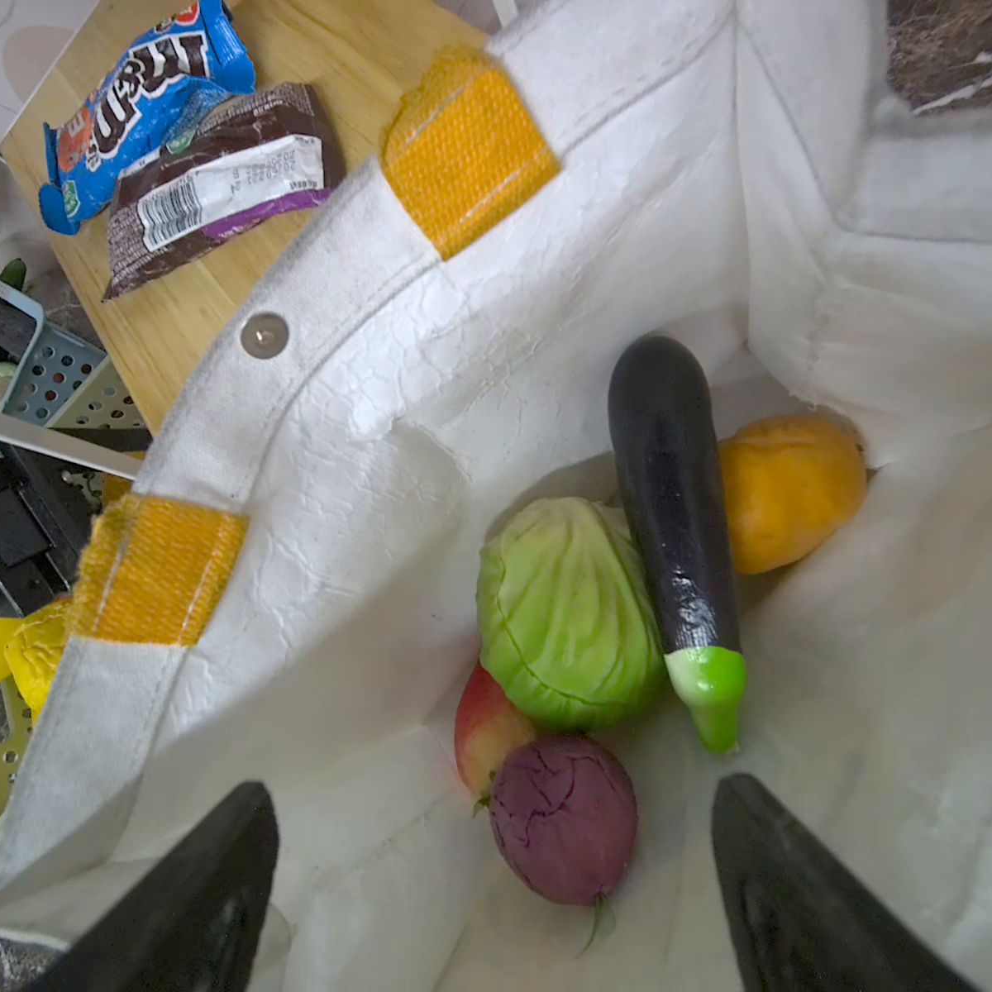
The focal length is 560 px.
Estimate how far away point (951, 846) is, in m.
0.13
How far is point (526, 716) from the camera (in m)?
0.24
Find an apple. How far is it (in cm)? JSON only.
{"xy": [493, 728], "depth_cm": 26.3}
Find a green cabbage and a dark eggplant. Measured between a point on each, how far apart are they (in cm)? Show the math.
Green cabbage: at (571, 649), depth ≈ 21.6 cm
Dark eggplant: at (659, 398), depth ≈ 22.8 cm
Gap across the image ≈ 10.1 cm
Depth gap = 22.8 − 21.6 = 1.2 cm
Straight-line distance = √(gap across the image² + depth gap²) = √(10.1² + 1.2²) = 10.2 cm
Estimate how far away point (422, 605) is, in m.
0.27
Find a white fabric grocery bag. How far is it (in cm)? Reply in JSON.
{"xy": [989, 280], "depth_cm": 11.6}
